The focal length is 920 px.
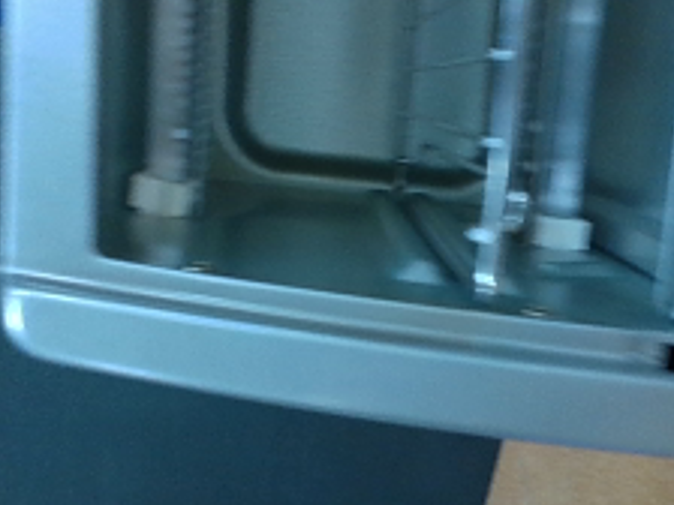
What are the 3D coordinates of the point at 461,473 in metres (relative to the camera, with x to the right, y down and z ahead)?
(0.103, 0.182, 0.756)

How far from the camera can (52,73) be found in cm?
21.3

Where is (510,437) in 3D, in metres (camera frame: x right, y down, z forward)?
(0.038, 0.041, 0.201)

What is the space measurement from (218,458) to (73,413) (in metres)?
0.120

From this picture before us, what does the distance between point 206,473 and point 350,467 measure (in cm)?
11.9

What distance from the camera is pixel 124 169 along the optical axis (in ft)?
0.903

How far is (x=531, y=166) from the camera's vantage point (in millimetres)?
313

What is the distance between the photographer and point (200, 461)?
75.9cm

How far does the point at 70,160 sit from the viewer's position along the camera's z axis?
0.215m

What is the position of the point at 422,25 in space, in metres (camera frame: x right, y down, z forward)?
(0.039, -0.103, 0.416)

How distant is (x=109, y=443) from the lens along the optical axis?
0.756m

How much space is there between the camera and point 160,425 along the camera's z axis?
746 mm

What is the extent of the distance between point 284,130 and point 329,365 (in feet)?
0.752

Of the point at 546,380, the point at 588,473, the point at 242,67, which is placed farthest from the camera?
the point at 588,473

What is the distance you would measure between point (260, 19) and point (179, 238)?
18.6 cm

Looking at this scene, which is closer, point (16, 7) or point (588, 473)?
point (16, 7)

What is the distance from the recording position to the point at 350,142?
1.378 ft

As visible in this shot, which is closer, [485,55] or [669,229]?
[669,229]

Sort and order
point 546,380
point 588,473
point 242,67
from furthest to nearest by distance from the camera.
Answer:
point 588,473 → point 242,67 → point 546,380

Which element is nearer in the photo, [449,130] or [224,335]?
[224,335]

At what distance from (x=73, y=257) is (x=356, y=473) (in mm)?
574

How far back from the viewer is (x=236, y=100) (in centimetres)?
41.0

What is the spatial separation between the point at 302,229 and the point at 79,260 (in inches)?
3.75
